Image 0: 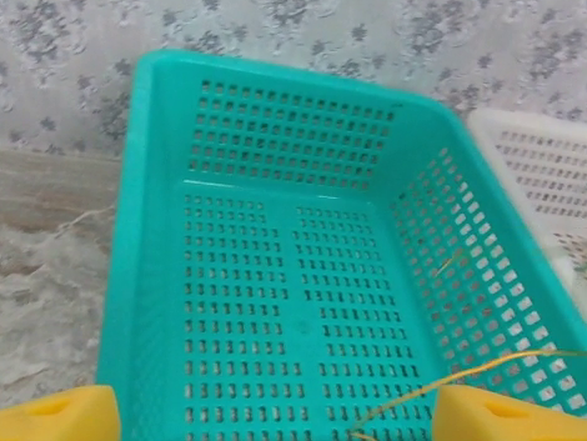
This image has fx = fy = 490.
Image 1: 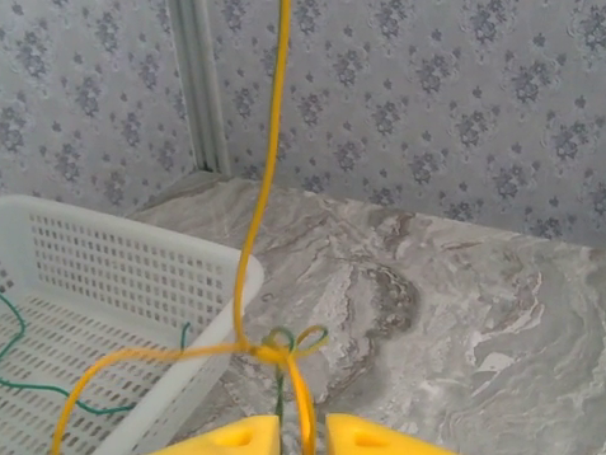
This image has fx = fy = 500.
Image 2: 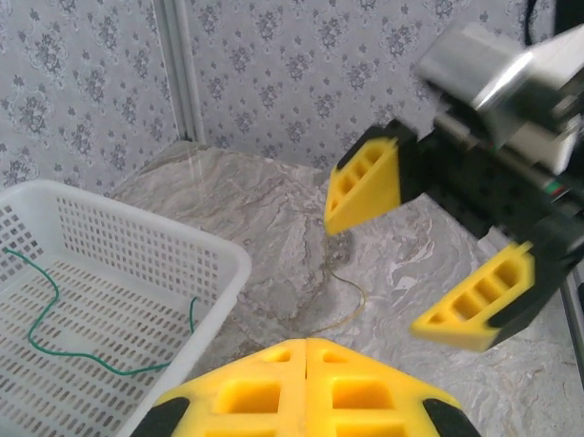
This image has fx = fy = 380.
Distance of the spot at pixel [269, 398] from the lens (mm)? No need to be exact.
72
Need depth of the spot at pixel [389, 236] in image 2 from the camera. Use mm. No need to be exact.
572
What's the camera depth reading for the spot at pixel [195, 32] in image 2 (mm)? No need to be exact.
710
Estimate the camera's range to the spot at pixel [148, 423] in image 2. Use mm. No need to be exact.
57
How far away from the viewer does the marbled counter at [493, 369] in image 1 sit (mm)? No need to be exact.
435
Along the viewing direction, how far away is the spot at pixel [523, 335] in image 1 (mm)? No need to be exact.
467
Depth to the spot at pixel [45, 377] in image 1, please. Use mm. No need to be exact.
438
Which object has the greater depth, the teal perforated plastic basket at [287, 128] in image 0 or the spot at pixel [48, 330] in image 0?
teal perforated plastic basket at [287, 128] in image 0
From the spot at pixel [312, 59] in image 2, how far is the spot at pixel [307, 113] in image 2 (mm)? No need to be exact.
103
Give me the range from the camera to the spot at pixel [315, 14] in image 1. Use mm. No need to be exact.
671
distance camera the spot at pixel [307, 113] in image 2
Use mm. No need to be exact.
733
